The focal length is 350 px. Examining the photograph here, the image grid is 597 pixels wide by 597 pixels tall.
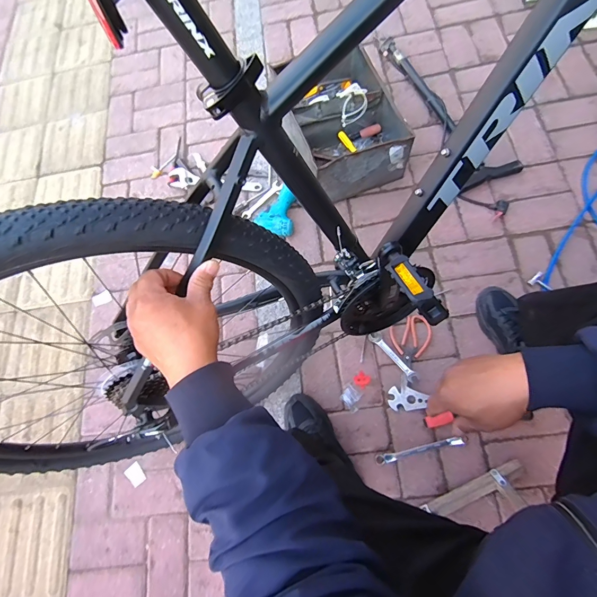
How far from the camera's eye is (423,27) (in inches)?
47.19

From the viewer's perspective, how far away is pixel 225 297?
1004mm

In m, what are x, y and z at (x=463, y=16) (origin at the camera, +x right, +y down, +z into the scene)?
(0.565, -0.967, 1.215)

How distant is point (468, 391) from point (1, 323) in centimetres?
125.2

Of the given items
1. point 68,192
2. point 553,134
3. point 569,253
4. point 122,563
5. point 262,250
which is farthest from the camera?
point 68,192

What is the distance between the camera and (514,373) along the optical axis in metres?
0.38

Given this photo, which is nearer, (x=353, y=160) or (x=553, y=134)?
(x=353, y=160)

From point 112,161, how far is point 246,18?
0.74 metres

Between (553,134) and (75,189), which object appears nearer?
(553,134)

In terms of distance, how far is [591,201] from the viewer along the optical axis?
0.95 metres

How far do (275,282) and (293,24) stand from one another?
1.20 m

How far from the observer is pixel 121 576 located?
0.81 m

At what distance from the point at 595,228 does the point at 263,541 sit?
3.561 feet

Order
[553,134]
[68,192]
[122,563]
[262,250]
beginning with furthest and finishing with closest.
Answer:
[68,192]
[553,134]
[122,563]
[262,250]

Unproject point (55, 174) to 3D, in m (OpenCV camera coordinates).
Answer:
(-0.824, -0.419, 1.203)

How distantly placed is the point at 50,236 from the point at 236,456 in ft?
0.89

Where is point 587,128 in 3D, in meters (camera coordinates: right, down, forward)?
(0.822, -0.485, 1.009)

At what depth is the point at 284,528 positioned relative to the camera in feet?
0.95

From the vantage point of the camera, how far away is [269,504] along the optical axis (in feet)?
0.97

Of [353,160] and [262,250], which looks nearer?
[262,250]

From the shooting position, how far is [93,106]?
1.25 metres

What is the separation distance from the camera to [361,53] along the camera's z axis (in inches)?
40.10

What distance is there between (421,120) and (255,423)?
111.4cm
